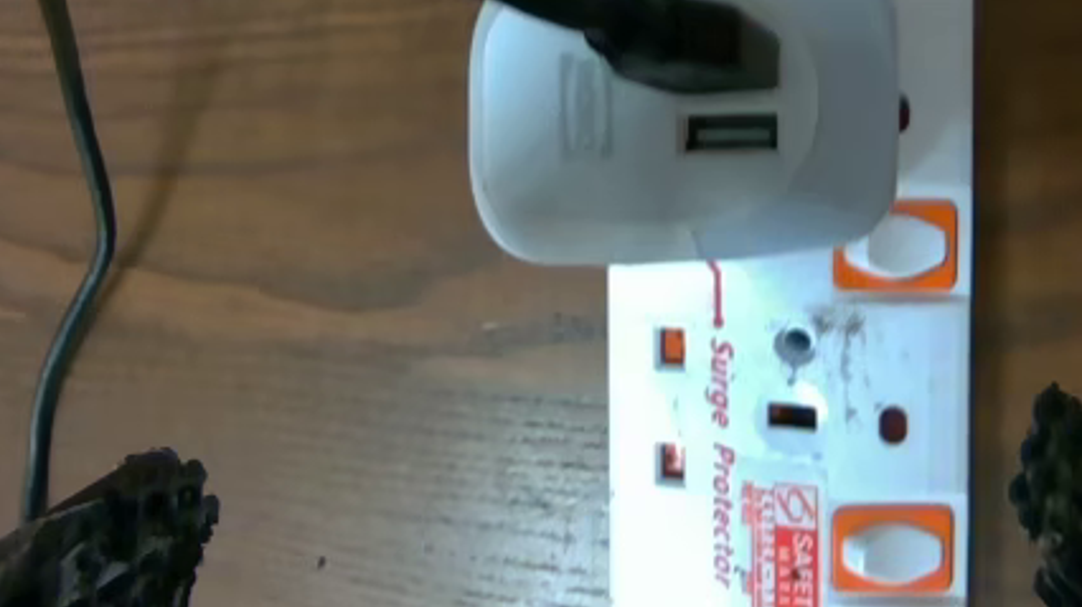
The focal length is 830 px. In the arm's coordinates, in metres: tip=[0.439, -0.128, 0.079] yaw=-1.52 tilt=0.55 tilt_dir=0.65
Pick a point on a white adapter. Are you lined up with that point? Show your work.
White adapter: pixel (631, 173)
Spot straight below the gripper: (691, 387)
Error right in the image ~ -0.002 m
Error up in the image ~ 0.039 m
Image right, in the arm's axes = (cos(yaw), sin(yaw)) = (cos(-1.52), sin(-1.52)) = (0.051, -0.999)
Image up, in the arm's axes = (-sin(yaw), cos(yaw)) = (0.999, 0.051)
Move = error right * image right + error up * image up = -0.002 * (0.051, -0.999) + 0.039 * (0.999, 0.051) = (0.039, 0.004) m
Target = tip + move = (0.439, -0.128) + (0.039, 0.004) = (0.478, -0.124) m
Length of the move = sqrt(0.039**2 + 0.004**2) = 0.039 m
Lined up (within 0.02 m)? 0.039 >= 0.02, so no
